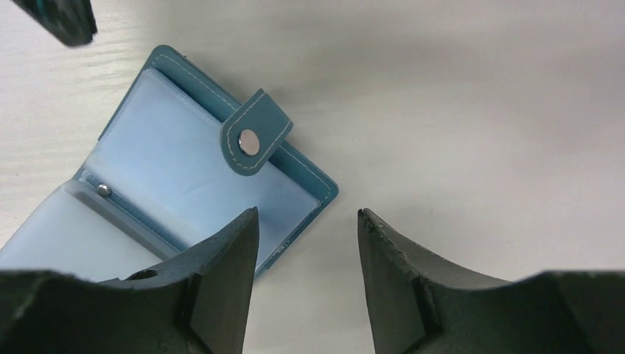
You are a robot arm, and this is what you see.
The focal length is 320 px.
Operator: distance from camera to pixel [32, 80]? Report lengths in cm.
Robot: 15.0 cm.
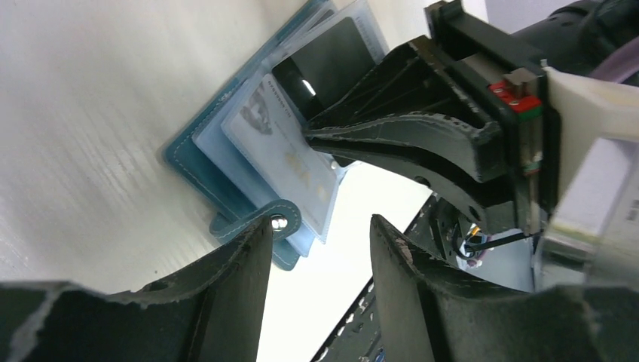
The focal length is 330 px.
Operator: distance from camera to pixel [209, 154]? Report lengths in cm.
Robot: 15.4 cm.
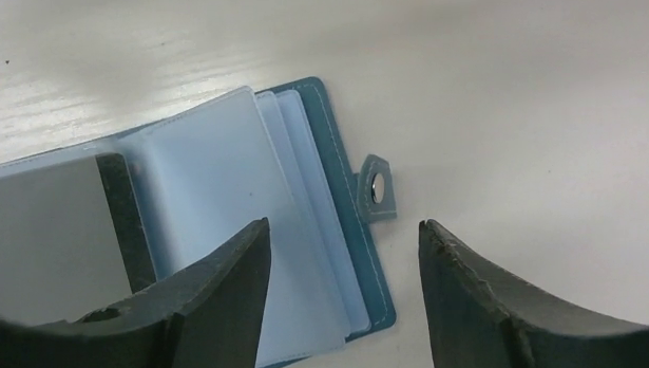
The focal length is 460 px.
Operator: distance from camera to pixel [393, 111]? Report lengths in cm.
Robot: 18.9 cm.
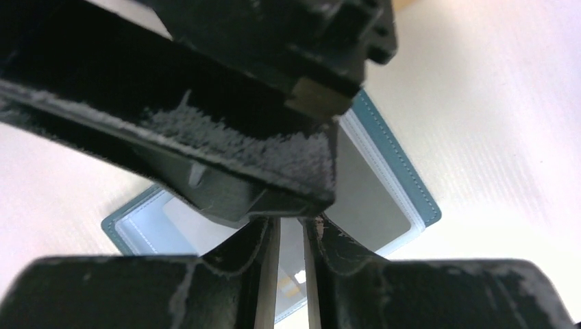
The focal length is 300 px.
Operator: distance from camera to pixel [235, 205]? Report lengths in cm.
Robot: 9.2 cm.
